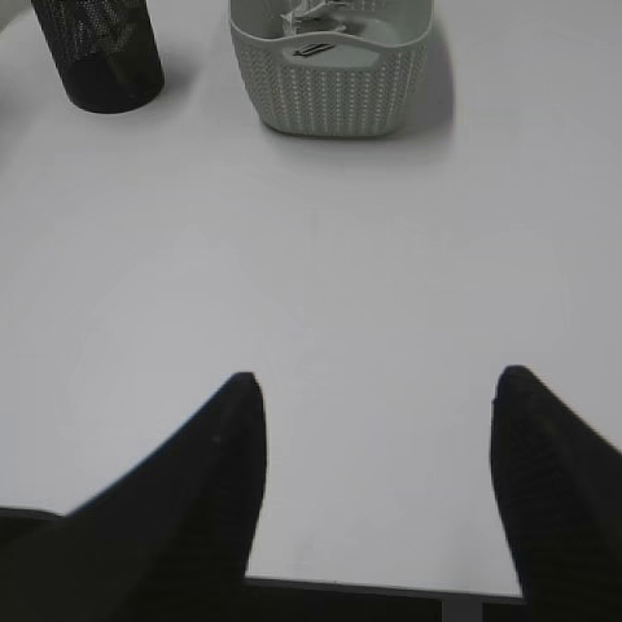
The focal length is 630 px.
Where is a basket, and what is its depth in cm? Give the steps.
Position in the image: (344, 84)
Opposite edges: (240, 68), (423, 68)
Apparent size = 423 - 240 = 183 px
Physical size ~ 13.1 cm
Depth = focal length * physical size / apparent size = 630 * 13.1 / 183 = 45.1 cm
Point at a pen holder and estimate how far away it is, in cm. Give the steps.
Position in the image: (103, 44)
Opposite edges: (55, 61), (153, 37)
Apparent size = sqrt((153 - 55)**2 + (61 - 37)**2) = 101 px
Physical size ~ 7.3 cm
Depth = focal length * physical size / apparent size = 630 * 7.3 / 101 = 45.5 cm
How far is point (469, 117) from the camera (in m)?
0.529
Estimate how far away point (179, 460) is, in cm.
8.7
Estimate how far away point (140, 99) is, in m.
0.509
